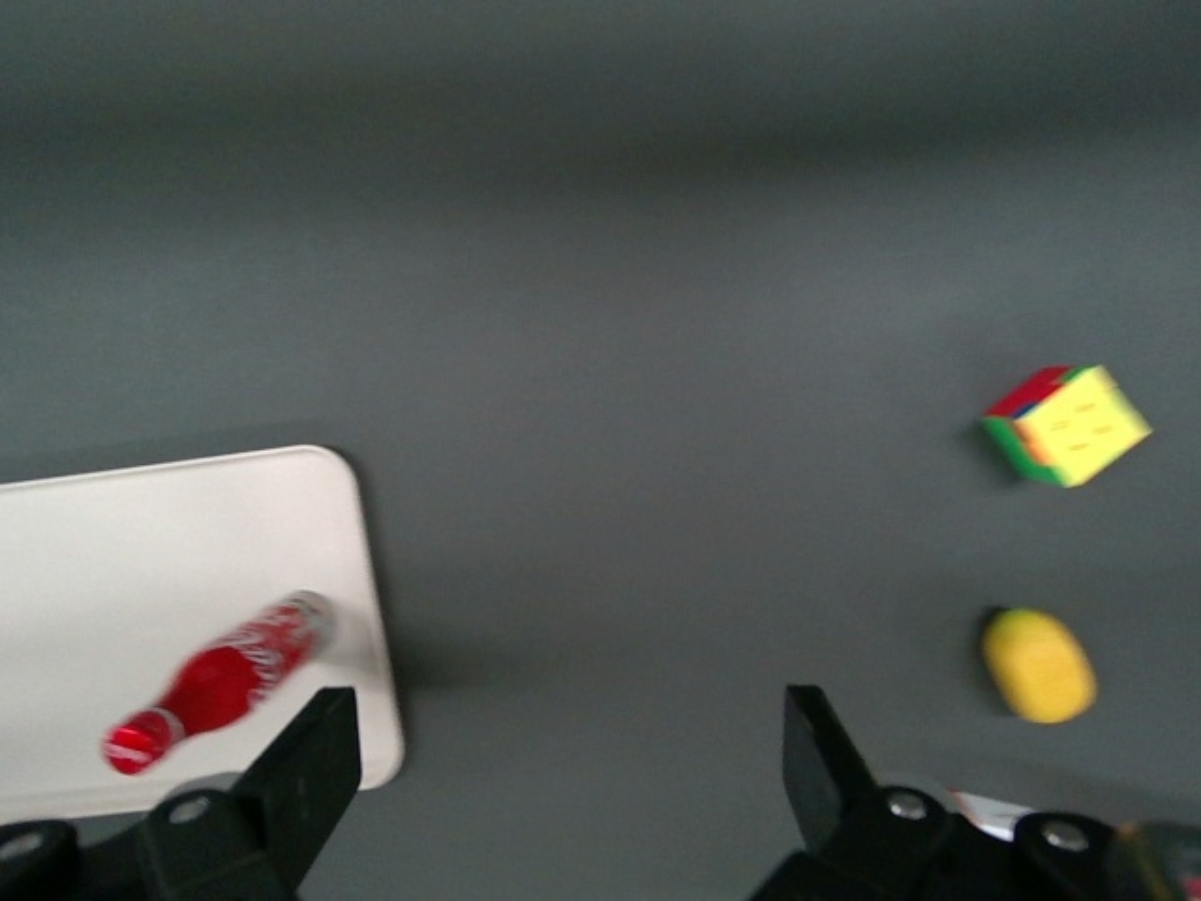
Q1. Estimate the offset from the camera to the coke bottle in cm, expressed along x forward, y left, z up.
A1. 41.6, 21.9, -13.0

